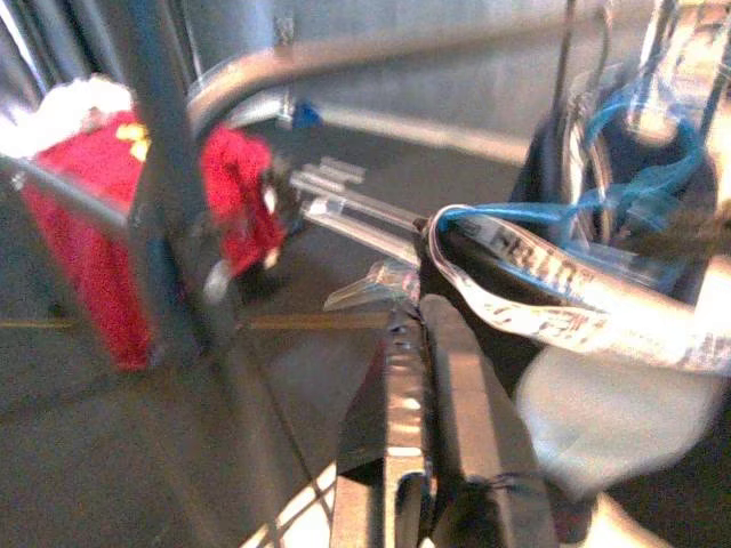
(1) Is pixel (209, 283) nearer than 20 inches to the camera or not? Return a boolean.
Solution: True
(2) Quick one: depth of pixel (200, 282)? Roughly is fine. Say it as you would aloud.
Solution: Nine inches.
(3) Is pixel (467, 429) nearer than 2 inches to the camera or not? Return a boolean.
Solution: False
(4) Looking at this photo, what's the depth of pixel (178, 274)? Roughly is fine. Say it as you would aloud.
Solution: Nine inches.
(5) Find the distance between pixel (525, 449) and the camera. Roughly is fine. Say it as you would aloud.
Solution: Three inches.
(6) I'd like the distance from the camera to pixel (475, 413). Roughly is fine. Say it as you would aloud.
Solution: Three inches.
